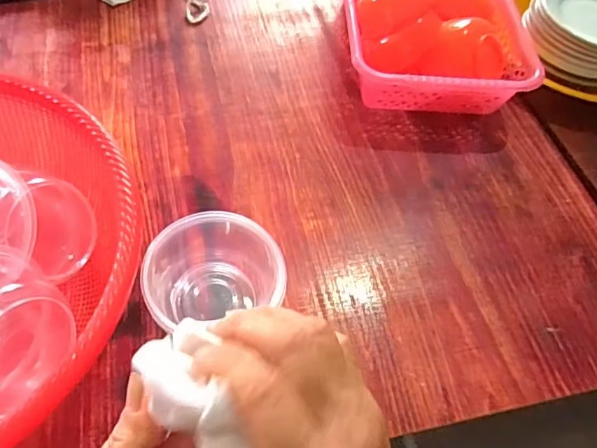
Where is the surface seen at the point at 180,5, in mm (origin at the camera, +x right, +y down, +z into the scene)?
(-170, -312, 692)

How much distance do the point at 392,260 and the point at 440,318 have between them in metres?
0.070

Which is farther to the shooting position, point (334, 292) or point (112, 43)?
point (112, 43)

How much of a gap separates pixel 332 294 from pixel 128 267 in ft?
0.684

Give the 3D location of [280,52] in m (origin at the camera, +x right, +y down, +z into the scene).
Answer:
(-0.026, -0.230, 0.662)

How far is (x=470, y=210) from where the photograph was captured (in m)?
0.556

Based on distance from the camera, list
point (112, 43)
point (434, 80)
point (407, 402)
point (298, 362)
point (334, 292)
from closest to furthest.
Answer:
point (298, 362) < point (407, 402) < point (334, 292) < point (434, 80) < point (112, 43)

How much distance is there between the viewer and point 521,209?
0.569 meters

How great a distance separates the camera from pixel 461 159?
595 mm

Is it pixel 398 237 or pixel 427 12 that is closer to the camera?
pixel 398 237

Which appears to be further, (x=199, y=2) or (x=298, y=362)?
(x=199, y=2)

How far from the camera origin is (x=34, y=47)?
61.8 cm

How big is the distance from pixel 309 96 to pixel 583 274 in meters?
0.353

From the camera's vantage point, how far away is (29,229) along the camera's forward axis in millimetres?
366

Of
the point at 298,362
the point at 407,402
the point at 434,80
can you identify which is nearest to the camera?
the point at 298,362

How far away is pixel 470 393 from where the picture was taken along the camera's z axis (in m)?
0.455

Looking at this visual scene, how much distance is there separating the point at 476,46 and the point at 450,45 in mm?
27

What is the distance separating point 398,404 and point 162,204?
0.963 ft

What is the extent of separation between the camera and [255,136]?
578 millimetres

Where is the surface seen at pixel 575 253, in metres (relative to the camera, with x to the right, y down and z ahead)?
(0.283, 0.028, 0.545)

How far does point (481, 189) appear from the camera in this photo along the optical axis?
0.573 metres

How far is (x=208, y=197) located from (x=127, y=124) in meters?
0.138

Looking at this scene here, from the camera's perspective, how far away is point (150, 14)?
675 mm
